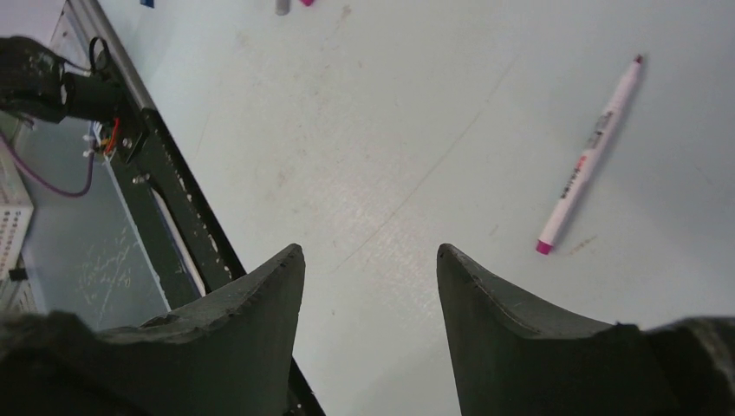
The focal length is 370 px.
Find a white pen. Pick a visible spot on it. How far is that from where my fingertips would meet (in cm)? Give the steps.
Where the fingertips would meet: pixel (368, 253), depth ≈ 14.9 cm
White pen: pixel (608, 120), depth ≈ 22.8 cm
Forward = object depth − fingertip depth = 22.8 − 14.9 = 7.9 cm
Right of the fingertips ≈ 14.8 cm
Down from the fingertips ≈ -7.2 cm
Total distance = √(forward² + right² + down²) = √(7.9² + 14.8² + (-7.2)²) = 18.3 cm
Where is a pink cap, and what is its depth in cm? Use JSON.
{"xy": [544, 247], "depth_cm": 24.4}
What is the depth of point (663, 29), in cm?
22.1
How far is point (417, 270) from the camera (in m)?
0.301
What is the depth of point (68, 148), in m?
0.660
